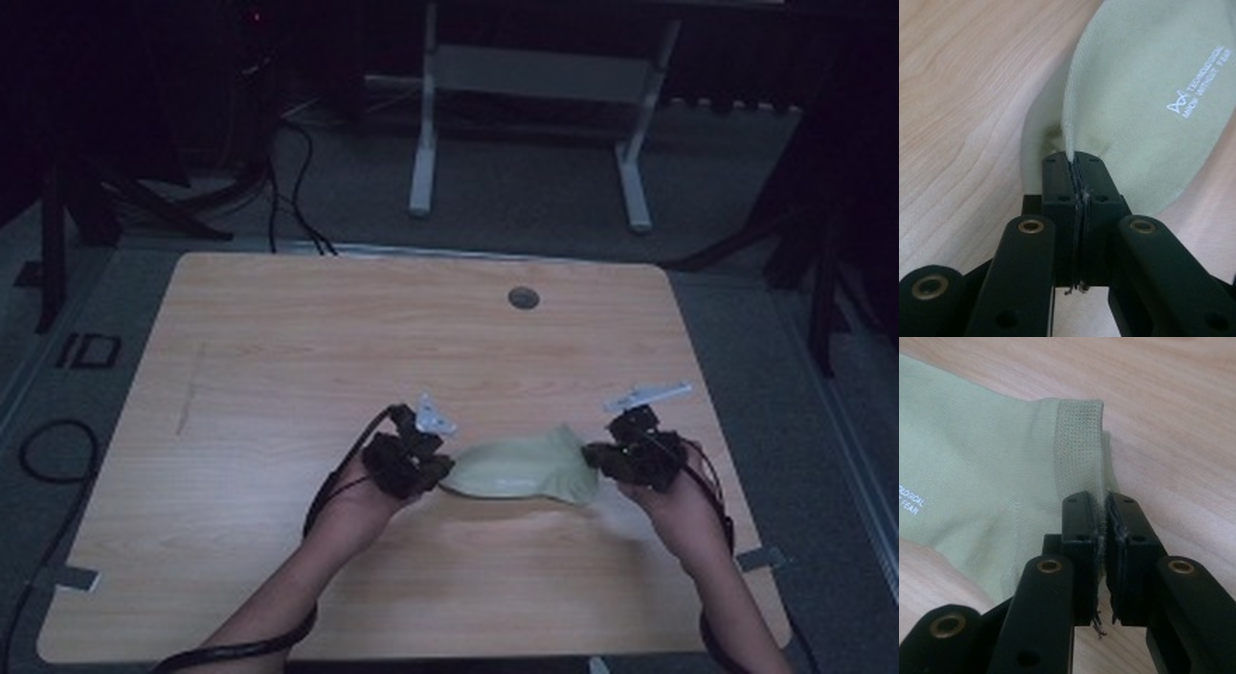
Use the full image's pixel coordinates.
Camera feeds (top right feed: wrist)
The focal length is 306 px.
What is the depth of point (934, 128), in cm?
16.0
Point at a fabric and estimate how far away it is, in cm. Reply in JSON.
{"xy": [1156, 90], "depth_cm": 13.3}
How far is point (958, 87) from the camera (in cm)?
17.0
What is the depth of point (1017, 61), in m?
0.179
